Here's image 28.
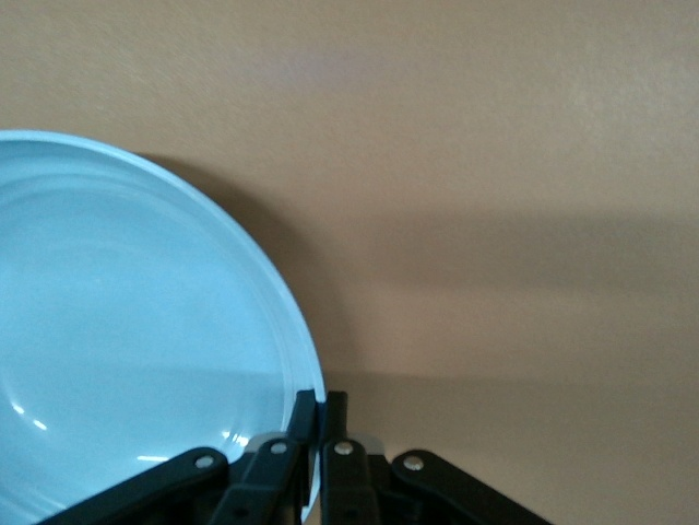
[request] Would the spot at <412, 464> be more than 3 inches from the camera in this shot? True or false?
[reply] true
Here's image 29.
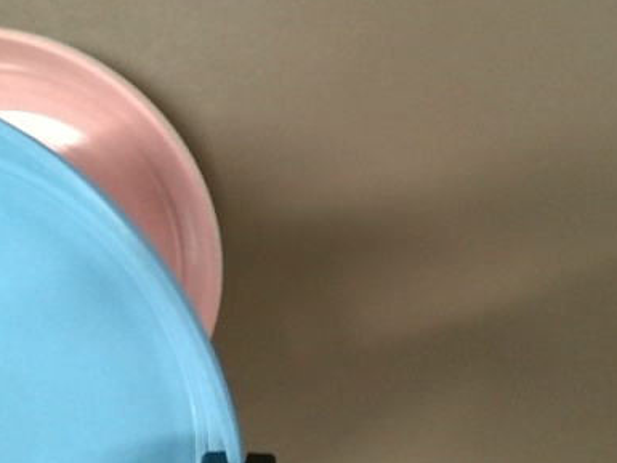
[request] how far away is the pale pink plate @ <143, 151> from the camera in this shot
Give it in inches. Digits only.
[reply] 10.2
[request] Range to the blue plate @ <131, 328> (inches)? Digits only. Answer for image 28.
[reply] 6.7
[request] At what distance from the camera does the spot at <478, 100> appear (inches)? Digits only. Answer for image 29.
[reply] 11.1
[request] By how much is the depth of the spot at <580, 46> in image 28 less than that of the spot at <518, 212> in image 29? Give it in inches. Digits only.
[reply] 5.8
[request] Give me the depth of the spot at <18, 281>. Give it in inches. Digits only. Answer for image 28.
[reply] 6.6
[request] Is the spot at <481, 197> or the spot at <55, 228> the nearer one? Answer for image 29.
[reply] spot at <55, 228>
